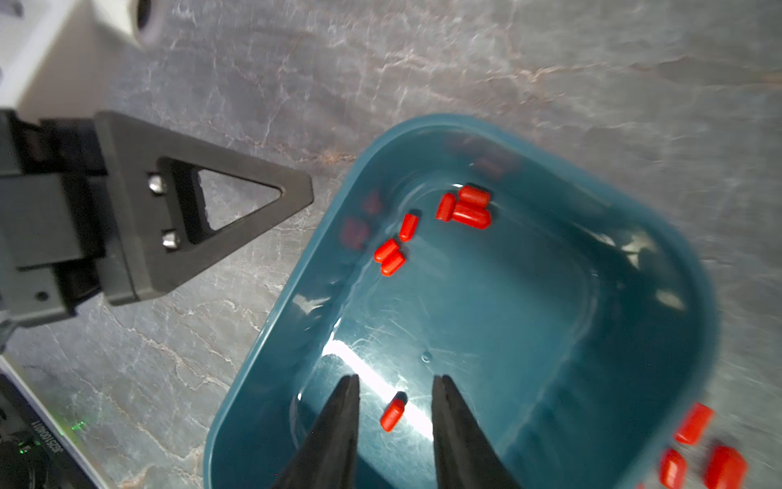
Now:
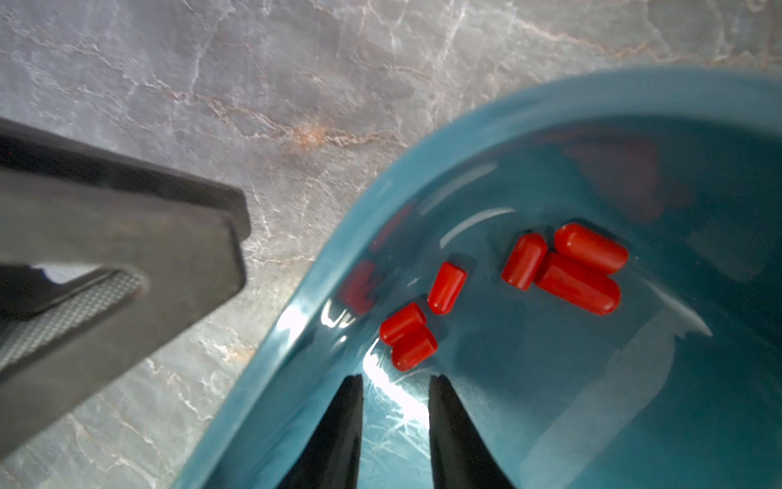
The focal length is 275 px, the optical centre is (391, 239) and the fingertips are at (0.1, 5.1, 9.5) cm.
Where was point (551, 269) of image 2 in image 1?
[456, 208]
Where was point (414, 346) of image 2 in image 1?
[391, 259]
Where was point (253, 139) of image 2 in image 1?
[299, 162]
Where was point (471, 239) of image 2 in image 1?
[420, 201]
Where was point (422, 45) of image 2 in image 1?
[387, 107]
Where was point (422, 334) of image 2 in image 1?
[397, 254]
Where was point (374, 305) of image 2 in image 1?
[368, 240]
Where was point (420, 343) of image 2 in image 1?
[394, 257]
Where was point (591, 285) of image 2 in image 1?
[474, 212]
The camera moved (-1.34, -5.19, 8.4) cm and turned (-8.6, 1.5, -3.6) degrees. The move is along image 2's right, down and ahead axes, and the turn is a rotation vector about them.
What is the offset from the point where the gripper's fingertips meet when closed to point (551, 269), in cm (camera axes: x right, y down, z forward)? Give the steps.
Same point in image 1: (456, 208)
Lens distortion: small
Corrected for the turn = (456, 208) rotated by (8.6, -1.5, 3.6) degrees = (453, 170)
Shift in y = 170 - 269 = -99 px
Pixels from centre = 170 - 239 = -69 px
Depth = (focal length · move down - pixels from centre · move ahead) / shift = (275 · (-5.19) - (-69) · 8.4) / (-99) = (-1427.25 - (-579.6)) / (-99) = -847.65 / (-99) = 8.6 cm
Right of the camera = (x - centre x) · depth / focal length = (551 - 391) · 8.6 / 275 = 5.0 cm
Down from the camera = (y - centre y) · depth / focal length = (269 - 239) · 8.6 / 275 = 0.9 cm
Offset = (right, down, depth) - fingertips = (5.0, 0.9, 8.6) - (0.1, 5.1, 9.5) = (4.9, -4.2, -0.9) cm
Between the fingers? no
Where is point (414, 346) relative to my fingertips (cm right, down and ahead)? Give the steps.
Same point in image 1: (391, 259)
Lens distortion: small
Corrected for the turn = (391, 259) rotated by (8.6, -1.5, 3.6) degrees = (384, 217)
Shift in y = 217 - 346 = -129 px
Pixels from centre = 217 - 239 = -22 px
Depth = (focal length · move down - pixels from centre · move ahead) / shift = (275 · (-5.19) - (-22) · 8.4) / (-129) = (-1427.25 - (-184.8)) / (-129) = -1242.45 / (-129) = 9.6 cm
Right of the camera ≈ 0.8 cm
Down from the camera ≈ 3.5 cm
Offset = (right, down, depth) - fingertips = (0.8, 3.5, 9.6) - (0.1, 5.1, 9.5) = (0.7, -1.6, 0.1) cm
Between the fingers? maybe
